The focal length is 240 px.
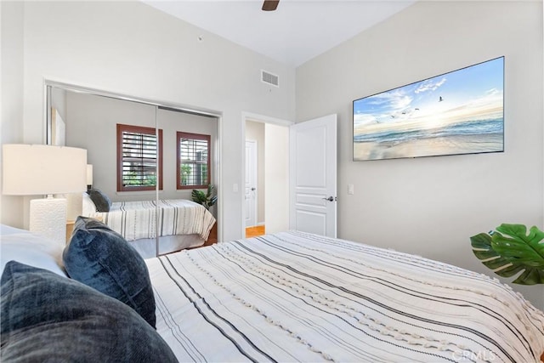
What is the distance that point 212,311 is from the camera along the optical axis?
0.92m

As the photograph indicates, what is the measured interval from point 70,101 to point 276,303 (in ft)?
8.25

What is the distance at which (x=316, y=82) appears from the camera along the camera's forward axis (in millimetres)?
3559

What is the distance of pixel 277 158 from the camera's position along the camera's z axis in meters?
4.33

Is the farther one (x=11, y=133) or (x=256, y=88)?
(x=256, y=88)

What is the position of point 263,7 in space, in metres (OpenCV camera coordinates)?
(-0.08, -1.57, 2.14)

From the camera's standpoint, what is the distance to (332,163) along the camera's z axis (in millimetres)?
3189

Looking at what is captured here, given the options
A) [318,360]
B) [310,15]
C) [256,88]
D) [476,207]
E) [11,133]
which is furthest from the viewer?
[256,88]

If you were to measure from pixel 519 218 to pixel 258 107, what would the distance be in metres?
3.00

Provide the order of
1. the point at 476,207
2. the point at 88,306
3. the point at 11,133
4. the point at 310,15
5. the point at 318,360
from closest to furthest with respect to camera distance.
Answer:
the point at 88,306 < the point at 318,360 < the point at 11,133 < the point at 476,207 < the point at 310,15

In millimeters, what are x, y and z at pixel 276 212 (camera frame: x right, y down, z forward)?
(85, 558, 4336)

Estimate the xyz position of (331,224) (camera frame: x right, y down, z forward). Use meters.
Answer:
(0.80, 0.58, 3.18)

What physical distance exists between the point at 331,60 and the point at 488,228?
268 centimetres

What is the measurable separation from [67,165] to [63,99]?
36.7 inches

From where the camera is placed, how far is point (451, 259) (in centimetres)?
227

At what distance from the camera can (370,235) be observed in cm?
293

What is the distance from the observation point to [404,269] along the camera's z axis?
4.37 feet

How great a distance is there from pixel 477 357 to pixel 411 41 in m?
2.92

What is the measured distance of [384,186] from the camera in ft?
9.19

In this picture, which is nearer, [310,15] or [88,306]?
[88,306]

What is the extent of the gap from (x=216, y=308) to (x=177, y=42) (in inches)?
113

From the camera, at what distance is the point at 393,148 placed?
2.62 metres
